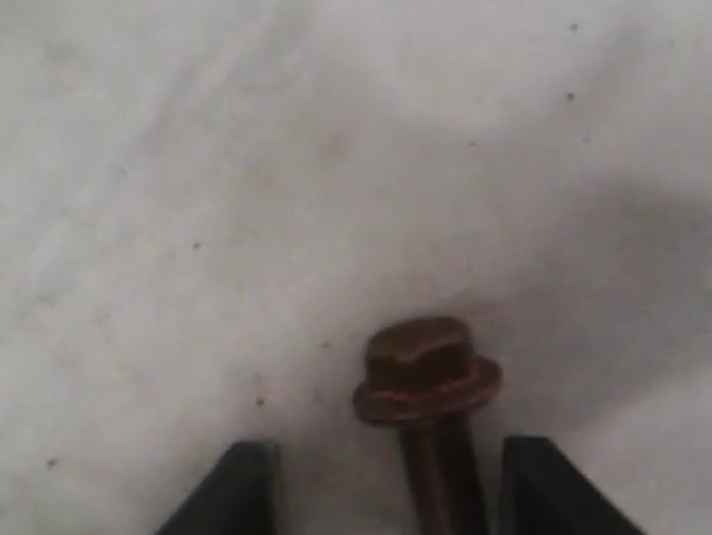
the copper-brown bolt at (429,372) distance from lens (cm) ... 11.3
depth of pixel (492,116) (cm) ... 12.2
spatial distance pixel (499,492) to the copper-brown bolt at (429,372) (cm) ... 2.5
